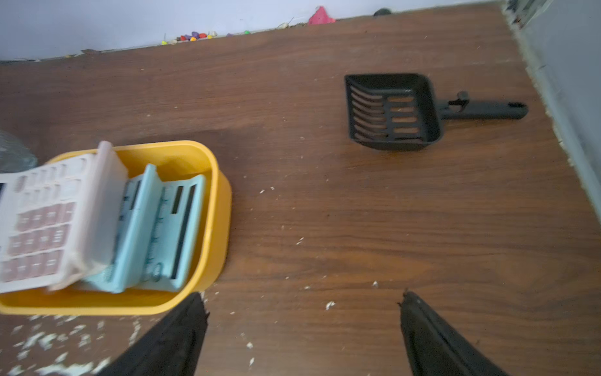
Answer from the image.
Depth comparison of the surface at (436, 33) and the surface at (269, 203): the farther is the surface at (436, 33).
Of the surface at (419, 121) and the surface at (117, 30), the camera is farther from the surface at (117, 30).
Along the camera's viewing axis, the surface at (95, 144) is 36 cm out.
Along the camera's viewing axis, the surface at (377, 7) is 39 cm out.
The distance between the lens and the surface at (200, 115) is 35 cm.
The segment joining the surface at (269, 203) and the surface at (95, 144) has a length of 33 cm.
